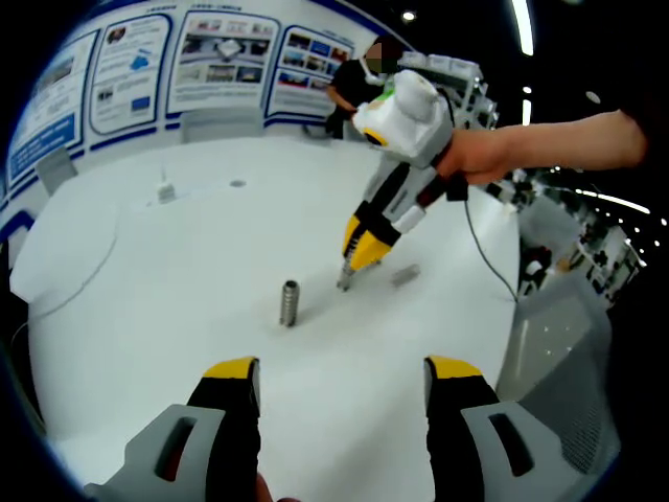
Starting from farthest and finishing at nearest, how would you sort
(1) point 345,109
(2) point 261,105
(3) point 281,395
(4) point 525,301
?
1. (2) point 261,105
2. (1) point 345,109
3. (4) point 525,301
4. (3) point 281,395

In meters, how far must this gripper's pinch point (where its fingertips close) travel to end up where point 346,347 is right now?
0.102

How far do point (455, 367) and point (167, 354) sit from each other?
228mm

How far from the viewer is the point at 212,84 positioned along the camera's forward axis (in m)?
1.258

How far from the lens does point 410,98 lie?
13.3 centimetres

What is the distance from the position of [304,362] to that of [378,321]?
10.1 centimetres

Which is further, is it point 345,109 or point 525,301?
point 345,109

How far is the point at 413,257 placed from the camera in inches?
14.67

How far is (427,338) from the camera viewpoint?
24.0cm

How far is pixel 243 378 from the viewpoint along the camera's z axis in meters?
0.078

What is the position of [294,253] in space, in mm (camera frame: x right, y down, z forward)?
(-62, -4, 307)

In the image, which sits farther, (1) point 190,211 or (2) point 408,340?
(1) point 190,211

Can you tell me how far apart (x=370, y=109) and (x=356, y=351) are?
22.9cm

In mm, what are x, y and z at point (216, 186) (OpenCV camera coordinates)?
(-268, -153, 419)

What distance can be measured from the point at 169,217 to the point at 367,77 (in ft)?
5.059

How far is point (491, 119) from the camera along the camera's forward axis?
7.401ft

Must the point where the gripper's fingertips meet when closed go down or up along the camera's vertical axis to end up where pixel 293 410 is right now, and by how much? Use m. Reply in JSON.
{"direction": "down", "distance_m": 0.069}

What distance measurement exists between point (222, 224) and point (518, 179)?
657.6 centimetres

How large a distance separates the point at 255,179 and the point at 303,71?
7.055 feet

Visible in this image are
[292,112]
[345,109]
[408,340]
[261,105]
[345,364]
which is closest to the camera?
[345,364]

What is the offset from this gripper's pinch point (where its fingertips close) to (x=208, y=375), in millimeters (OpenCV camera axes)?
(-60, -6, -41)

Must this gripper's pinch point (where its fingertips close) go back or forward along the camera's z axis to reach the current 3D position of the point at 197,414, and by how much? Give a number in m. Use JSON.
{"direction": "back", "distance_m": 0.067}

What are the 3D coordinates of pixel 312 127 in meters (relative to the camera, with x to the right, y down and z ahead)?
(-0.313, -1.524, 2.295)

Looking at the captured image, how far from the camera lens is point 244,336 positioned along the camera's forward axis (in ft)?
0.632

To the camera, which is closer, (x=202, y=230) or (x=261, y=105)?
(x=202, y=230)

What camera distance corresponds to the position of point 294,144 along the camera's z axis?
89.7 cm

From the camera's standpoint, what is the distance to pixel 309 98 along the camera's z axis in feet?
6.603
